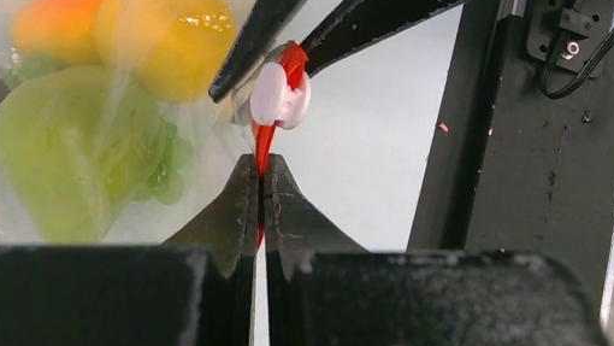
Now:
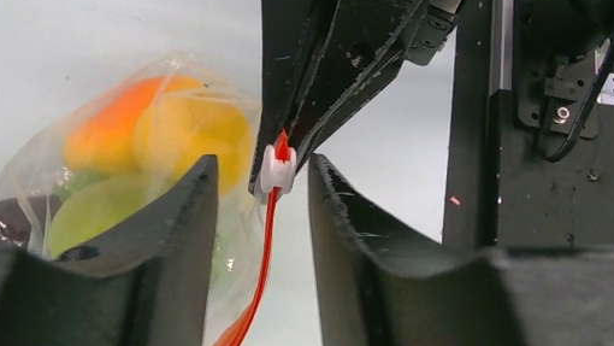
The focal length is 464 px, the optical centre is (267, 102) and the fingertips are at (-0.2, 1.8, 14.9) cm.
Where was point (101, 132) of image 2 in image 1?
[58, 10]
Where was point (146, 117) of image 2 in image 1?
out of view
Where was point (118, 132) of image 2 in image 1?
[78, 12]
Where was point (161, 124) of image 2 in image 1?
[131, 9]
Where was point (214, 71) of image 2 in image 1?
out of view
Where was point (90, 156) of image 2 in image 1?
[43, 38]
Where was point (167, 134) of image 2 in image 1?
[138, 22]
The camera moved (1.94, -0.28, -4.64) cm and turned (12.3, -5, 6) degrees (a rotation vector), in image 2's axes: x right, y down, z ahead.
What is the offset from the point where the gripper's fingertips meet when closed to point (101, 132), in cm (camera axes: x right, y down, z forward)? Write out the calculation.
In image 1: (58, 10)
Lens distortion: small
With the camera's turn undone = (58, 10) rotated by (-12.3, 5, -6) degrees = (105, 131)
Parallax in x = 105 - 101 = 4 px, too small to triangulate
Estimated depth ≈ 31.8 cm
Right of the camera = (x - centre x) · depth / focal length = (101 - 267) · 31.8 / 464 = -11.4 cm
Down from the camera = (y - centre y) · depth / focal length = (132 - 102) · 31.8 / 464 = 2.1 cm
From the fingertips = (right, down, depth) - fingertips = (-11.4, 2.1, 31.8) - (-0.2, 1.8, 14.9) = (-11.2, 0.3, 16.9) cm
Between the fingers? no
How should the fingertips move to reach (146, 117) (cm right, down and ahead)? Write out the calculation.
In image 1: out of view, so can't triangulate
Estimated depth ≈ 30.3 cm
Right of the camera = (x - centre x) · depth / focal length = (146 - 267) · 30.3 / 464 = -7.9 cm
Down from the camera = (y - centre y) · depth / focal length = (117 - 102) · 30.3 / 464 = 1.0 cm
From the fingertips = (right, down, depth) - fingertips = (-7.9, 1.0, 30.3) - (-0.2, 1.8, 14.9) = (-7.7, -0.8, 15.4) cm
Between the fingers? no
